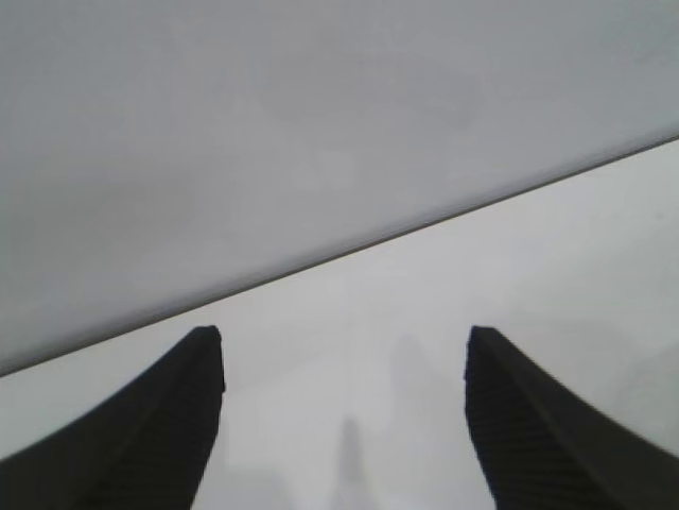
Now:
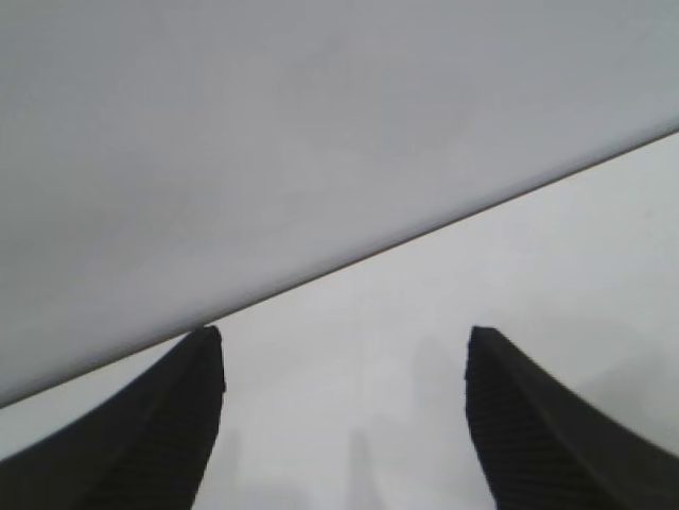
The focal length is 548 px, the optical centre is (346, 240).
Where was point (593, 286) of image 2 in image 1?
[595, 289]
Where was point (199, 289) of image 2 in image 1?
[194, 271]
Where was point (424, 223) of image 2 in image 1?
[426, 217]
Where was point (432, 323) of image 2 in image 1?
[430, 318]
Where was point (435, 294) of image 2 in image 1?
[435, 289]
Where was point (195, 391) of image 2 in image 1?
on the gripper
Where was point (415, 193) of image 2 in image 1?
[419, 185]
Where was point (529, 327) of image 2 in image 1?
[529, 327]
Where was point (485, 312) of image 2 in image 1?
[480, 311]
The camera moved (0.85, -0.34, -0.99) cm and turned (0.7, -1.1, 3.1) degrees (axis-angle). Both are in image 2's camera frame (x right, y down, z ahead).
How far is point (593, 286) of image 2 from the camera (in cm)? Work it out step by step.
Match in image 1: (595, 289)
Lens distortion: small
Without the rotation = (595, 289) rotated by (-0.7, 1.1, -3.1) degrees = (611, 282)
Disparity in x = 611 - 593 = 18 px
Pixels from centre = 611 - 346 = 265 px
Depth = (focal length · move right - pixels from centre · move ahead) / disparity = (548 · 0.85 - 265 · (-0.99)) / 18 = (465.8 - (-262.35)) / 18 = 728.15 / 18 = 40.5 cm
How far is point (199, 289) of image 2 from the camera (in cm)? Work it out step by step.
Match in image 1: (194, 271)
Lens distortion: small
Without the rotation = (194, 271) rotated by (-0.7, 1.1, -3.1) degrees = (207, 285)
Disparity in x = 207 - 199 = 8 px, too small to triangulate
Depth by eye ≈ 41.1 cm
